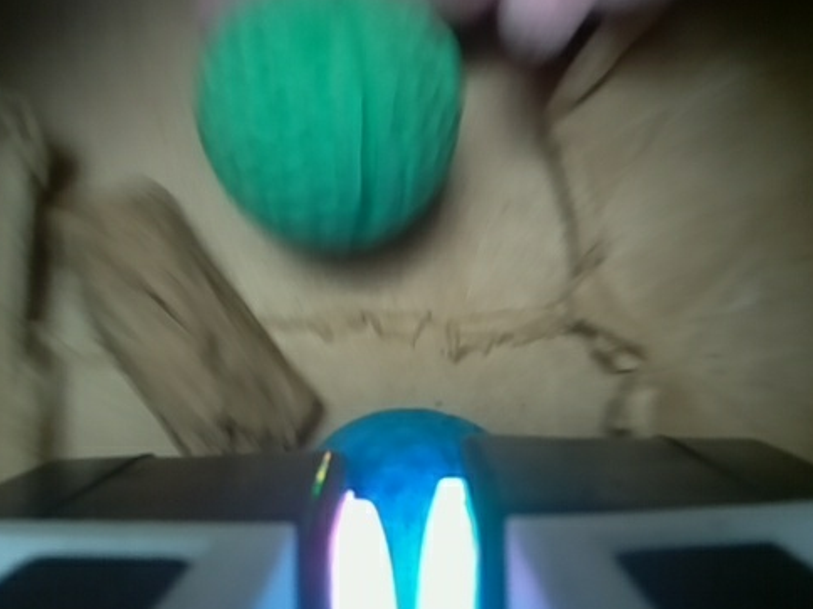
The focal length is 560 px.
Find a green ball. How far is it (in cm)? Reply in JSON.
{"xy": [330, 88], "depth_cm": 6.7}
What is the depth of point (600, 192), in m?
0.098
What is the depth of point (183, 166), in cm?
10.5
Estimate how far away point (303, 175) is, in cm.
7.1
